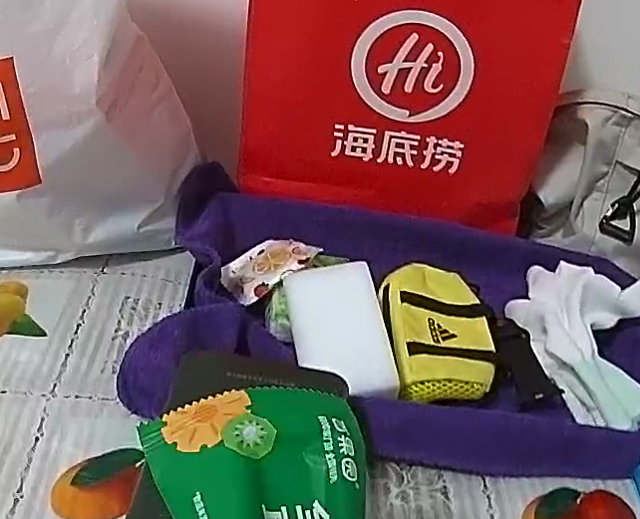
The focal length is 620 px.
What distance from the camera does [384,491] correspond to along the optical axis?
298 millimetres

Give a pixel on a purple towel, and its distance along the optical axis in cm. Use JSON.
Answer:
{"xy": [503, 439], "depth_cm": 30.6}

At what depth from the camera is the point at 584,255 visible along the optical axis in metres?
0.491

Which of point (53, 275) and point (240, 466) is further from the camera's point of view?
point (53, 275)

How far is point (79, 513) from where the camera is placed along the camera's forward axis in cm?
25.9

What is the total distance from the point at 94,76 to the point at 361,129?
194mm

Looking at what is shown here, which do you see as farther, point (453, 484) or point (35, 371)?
point (35, 371)

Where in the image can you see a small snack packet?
[269, 265]

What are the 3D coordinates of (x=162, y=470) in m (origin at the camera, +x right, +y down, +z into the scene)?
(-0.036, 0.047, 0.131)

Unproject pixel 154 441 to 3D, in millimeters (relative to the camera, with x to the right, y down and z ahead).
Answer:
(-40, 42, 137)

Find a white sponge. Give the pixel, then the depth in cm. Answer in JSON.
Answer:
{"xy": [339, 325], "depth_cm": 33.0}

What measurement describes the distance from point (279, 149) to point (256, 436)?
0.344 meters

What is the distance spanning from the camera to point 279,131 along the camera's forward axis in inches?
17.58

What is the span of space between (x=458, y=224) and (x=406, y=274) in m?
0.100

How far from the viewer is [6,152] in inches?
13.43

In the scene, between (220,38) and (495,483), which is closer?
(495,483)

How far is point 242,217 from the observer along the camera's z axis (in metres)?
0.456

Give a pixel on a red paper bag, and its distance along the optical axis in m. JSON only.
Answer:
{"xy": [409, 71], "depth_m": 0.420}

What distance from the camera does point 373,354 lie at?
32.2 cm

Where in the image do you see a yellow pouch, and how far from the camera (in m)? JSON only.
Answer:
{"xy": [439, 340], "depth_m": 0.370}

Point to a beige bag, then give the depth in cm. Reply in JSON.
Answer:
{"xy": [613, 180], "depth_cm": 48.7}

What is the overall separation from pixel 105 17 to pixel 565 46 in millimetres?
308

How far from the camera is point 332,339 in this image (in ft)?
1.067
